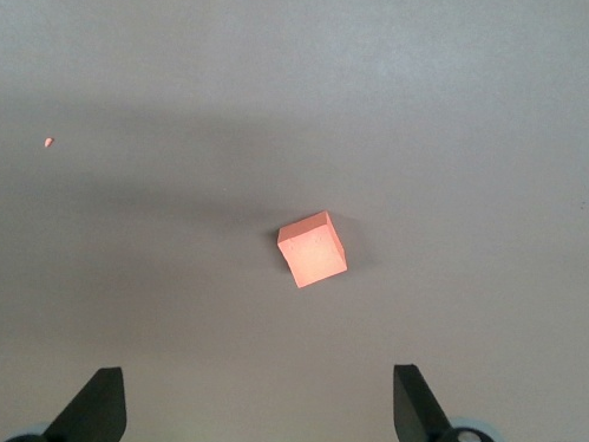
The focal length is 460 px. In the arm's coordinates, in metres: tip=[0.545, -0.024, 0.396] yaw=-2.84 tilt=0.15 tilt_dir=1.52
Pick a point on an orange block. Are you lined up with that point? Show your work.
Orange block: at (312, 248)
Spot straight below the gripper: (294, 170)
Error right in the image ≈ 0.021 m
Error up in the image ≈ -0.079 m
Image right, in the arm's axes = (cos(yaw), sin(yaw)) = (cos(-2.84), sin(-2.84)) = (-0.955, -0.297)
Image up, in the arm's axes = (-sin(yaw), cos(yaw)) = (0.297, -0.955)
Move = error right × image right + error up × image up = 0.021 × (-0.955, -0.297) + (-0.079) × (0.297, -0.955) = (-0.044, 0.069) m
Goal = tip + move = (0.545, -0.024) + (-0.044, 0.069) = (0.501, 0.045) m
Distance to move = √((-0.044)² + 0.069²) = 0.082 m
Lined up (within 0.02 m)? 0.082 ≥ 0.02, so no
